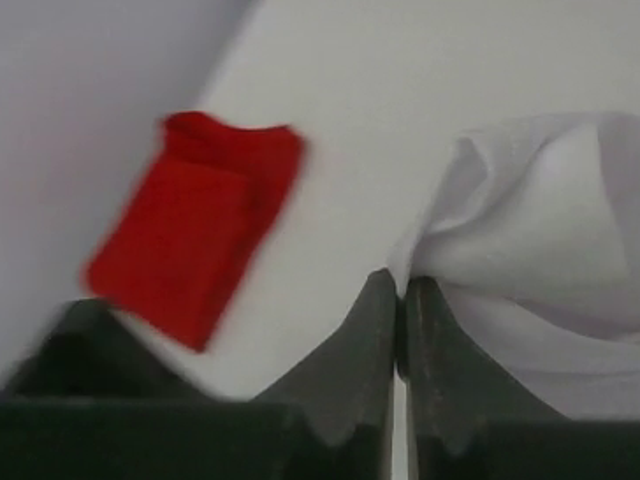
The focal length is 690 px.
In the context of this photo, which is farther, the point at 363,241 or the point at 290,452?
the point at 363,241

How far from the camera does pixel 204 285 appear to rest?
708 mm

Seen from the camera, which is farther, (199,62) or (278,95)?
(199,62)

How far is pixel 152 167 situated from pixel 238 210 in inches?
6.79

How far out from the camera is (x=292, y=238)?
2.331 ft

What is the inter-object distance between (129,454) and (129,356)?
24.6 centimetres

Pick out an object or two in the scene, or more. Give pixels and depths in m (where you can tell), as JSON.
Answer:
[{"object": "white t-shirt", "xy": [633, 243]}, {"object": "red t-shirt", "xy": [194, 224], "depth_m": 0.751}]

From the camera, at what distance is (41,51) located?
77.5 cm

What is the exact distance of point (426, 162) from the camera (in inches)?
25.73

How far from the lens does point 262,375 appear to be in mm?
662

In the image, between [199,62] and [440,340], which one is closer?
[440,340]

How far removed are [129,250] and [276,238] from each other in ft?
0.604

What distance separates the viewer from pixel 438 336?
10.4cm

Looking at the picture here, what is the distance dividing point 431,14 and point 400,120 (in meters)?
0.134

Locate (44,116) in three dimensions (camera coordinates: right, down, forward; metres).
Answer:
(-0.304, -0.138, 0.800)

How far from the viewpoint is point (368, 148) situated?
2.301 ft

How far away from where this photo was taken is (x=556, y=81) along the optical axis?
609 mm

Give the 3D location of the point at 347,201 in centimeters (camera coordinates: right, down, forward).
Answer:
(2.9, -3.9, 68.9)
